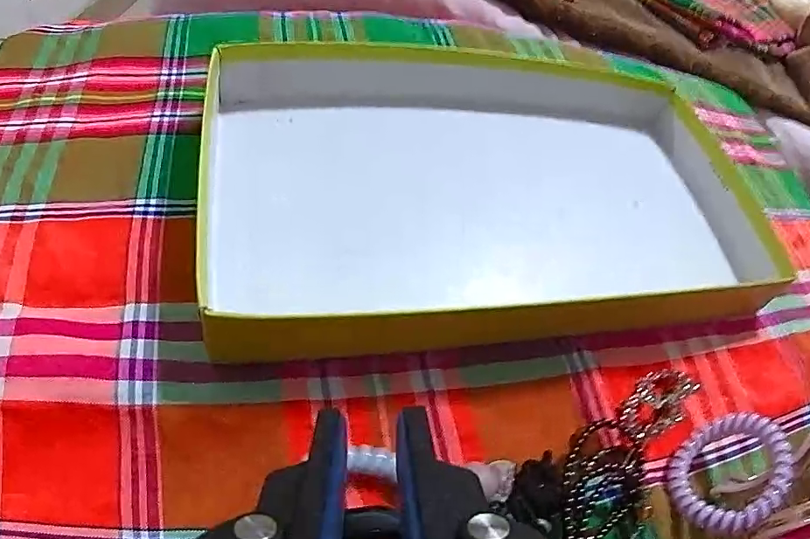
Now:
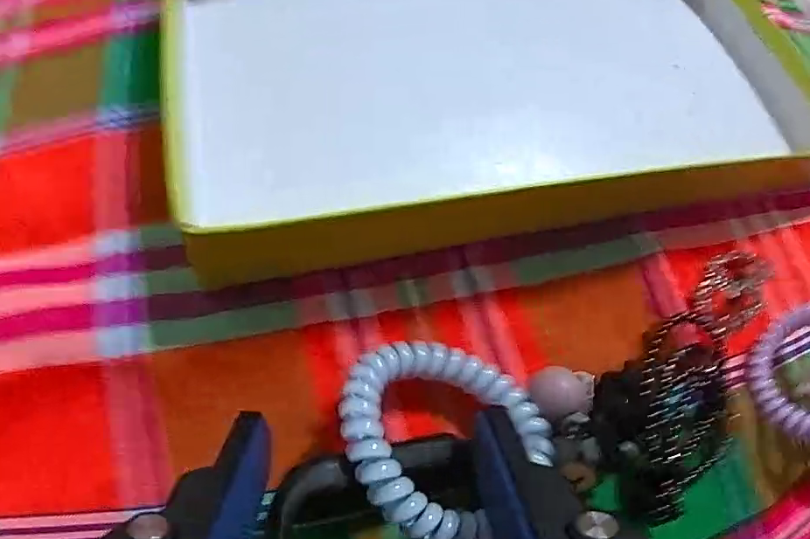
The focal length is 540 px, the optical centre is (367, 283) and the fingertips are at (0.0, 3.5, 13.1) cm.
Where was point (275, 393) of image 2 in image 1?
[257, 452]
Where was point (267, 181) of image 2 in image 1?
[273, 275]
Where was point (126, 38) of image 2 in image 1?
[160, 132]
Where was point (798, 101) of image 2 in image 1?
[747, 236]
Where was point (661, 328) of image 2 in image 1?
[585, 430]
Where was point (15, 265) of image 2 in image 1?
[47, 314]
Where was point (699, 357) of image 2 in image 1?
[618, 457]
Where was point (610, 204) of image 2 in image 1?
[556, 325]
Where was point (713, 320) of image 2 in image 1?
[636, 427]
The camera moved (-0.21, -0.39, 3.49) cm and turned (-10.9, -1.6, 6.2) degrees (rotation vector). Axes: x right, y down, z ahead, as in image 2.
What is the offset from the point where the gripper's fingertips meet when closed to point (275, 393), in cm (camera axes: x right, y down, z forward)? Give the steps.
Same point in image 1: (257, 452)
Lens distortion: too large to triangulate
Depth by eye ≈ 13.8 cm
Right of the camera = (x − centre x) × depth ÷ focal length = (275 − 367) × 13.8 ÷ 540 = -2.4 cm
Down from the camera = (y − centre y) × depth ÷ focal length = (393 − 283) × 13.8 ÷ 540 = 2.8 cm
From the fingertips = (right, down, depth) − fingertips = (-2.4, 2.8, 13.8) − (0.0, 3.5, 13.1) = (-2.4, -0.7, 0.7) cm
Between the fingers? maybe
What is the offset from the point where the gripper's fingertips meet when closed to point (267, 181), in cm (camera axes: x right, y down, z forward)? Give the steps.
Same point in image 1: (273, 275)
Lens distortion: too large to triangulate
Depth by eye ≈ 16.3 cm
Right of the camera = (x − centre x) × depth ÷ focal length = (267 − 367) × 16.3 ÷ 540 = -3.0 cm
Down from the camera = (y − centre y) × depth ÷ focal length = (181 − 283) × 16.3 ÷ 540 = -3.1 cm
From the fingertips = (right, down, depth) − fingertips = (-3.0, -3.1, 16.3) − (0.0, 3.5, 13.1) = (-3.0, -6.6, 3.2) cm
Between the fingers? no
